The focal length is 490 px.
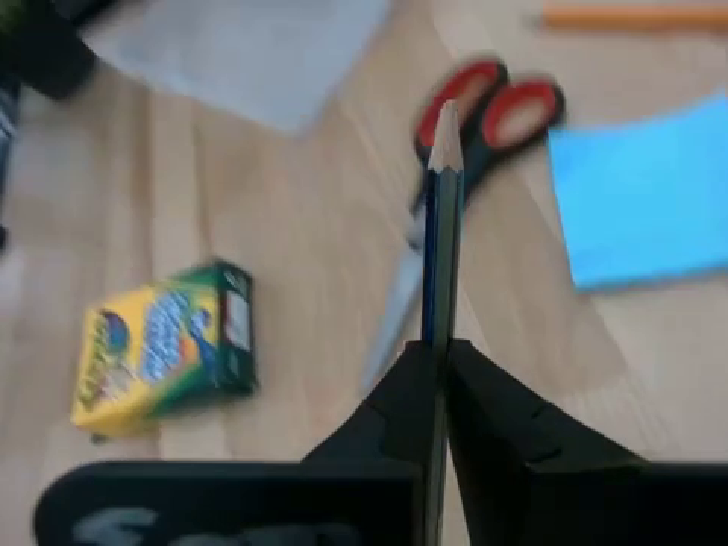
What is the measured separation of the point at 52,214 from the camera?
42.4 centimetres

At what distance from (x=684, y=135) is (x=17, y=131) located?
600 mm

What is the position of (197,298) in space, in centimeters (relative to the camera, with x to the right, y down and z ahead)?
(-8.9, 1.4, 26.8)

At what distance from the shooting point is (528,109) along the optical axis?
251mm

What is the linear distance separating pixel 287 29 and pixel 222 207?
15.2 cm

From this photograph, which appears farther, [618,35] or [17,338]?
[17,338]

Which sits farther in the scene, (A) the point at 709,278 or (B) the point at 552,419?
(A) the point at 709,278

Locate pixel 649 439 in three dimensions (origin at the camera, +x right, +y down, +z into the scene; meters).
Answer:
(0.104, 0.061, 0.172)

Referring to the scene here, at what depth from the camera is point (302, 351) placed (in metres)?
0.26

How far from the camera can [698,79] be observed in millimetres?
218

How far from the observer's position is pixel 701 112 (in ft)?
0.67

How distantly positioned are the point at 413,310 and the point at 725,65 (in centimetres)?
18.2

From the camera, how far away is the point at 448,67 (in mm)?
290

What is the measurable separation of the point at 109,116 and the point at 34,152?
0.10 metres

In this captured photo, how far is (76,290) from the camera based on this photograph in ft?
1.20

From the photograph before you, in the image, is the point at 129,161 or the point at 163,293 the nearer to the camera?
the point at 163,293

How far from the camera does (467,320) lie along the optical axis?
222mm

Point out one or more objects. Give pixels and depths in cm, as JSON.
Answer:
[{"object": "dark pencil", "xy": [434, 241], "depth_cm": 10.1}]
